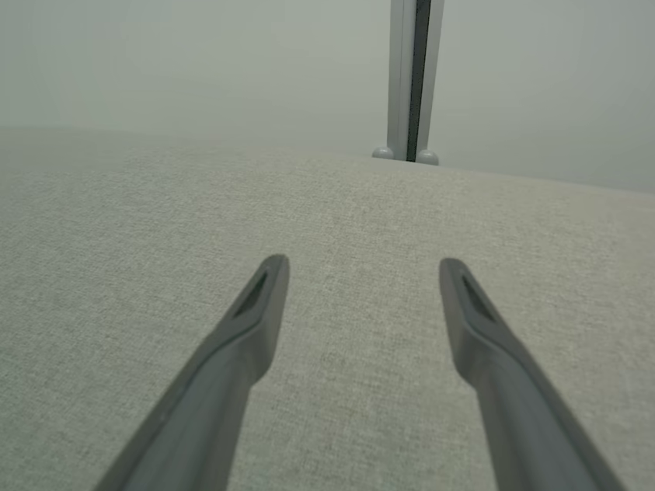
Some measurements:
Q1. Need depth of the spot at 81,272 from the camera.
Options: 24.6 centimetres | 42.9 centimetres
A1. 24.6 centimetres

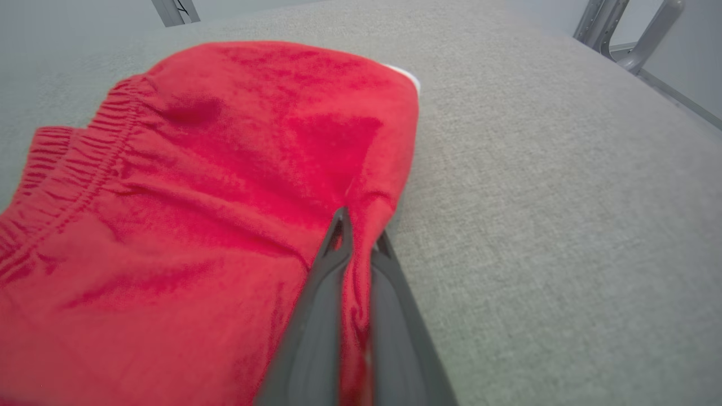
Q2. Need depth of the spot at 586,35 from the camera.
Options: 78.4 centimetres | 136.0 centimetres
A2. 78.4 centimetres

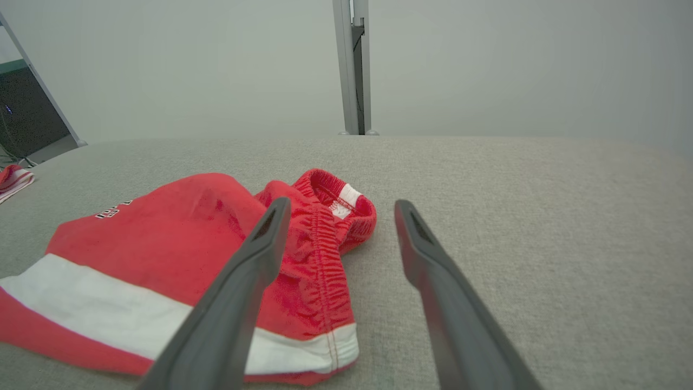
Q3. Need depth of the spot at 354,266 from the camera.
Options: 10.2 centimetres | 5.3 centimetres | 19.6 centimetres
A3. 19.6 centimetres

